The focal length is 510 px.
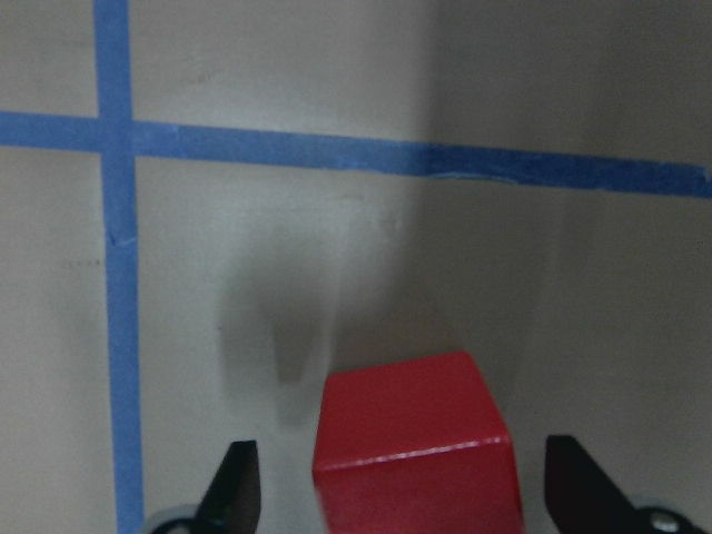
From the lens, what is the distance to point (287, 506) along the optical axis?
0.380 ft

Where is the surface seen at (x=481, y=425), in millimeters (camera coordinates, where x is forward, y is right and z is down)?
(127, 30, 39)

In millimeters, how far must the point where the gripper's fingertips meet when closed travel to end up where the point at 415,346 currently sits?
33

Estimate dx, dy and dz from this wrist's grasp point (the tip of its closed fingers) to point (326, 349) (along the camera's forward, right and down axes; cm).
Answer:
(0.3, -2.3, -3.2)

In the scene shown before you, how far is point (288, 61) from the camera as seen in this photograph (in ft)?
0.46

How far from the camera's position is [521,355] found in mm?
165

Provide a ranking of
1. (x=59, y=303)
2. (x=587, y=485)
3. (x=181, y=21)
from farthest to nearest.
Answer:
(x=59, y=303)
(x=181, y=21)
(x=587, y=485)

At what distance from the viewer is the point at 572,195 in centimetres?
15.1

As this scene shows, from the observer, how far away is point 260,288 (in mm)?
157

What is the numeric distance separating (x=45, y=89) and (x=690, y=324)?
0.20 metres

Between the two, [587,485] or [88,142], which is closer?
[587,485]

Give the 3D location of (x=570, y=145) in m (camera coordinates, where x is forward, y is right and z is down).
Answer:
(0.147, 0.060, -0.035)

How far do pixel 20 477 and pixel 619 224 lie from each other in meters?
0.21

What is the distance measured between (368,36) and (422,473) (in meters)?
0.11

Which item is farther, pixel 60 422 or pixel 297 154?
pixel 60 422

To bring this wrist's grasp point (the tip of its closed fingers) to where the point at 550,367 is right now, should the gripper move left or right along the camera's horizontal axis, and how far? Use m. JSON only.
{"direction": "right", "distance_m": 0.049}

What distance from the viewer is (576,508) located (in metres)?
0.11

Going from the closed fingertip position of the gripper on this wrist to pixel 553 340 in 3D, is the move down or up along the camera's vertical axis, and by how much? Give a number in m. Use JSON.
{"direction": "up", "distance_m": 0.035}

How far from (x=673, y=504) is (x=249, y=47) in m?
0.21

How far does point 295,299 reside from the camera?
0.16 meters

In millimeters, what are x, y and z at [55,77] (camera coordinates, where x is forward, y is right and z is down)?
(140, -83, -51)

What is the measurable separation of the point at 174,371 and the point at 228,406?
0.02 meters

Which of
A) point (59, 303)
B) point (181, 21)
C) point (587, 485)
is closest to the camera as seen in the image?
point (587, 485)

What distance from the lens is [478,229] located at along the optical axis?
6.05 inches

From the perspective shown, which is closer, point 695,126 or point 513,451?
point 513,451

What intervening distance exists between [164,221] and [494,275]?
0.328ft

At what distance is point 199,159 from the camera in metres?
0.15
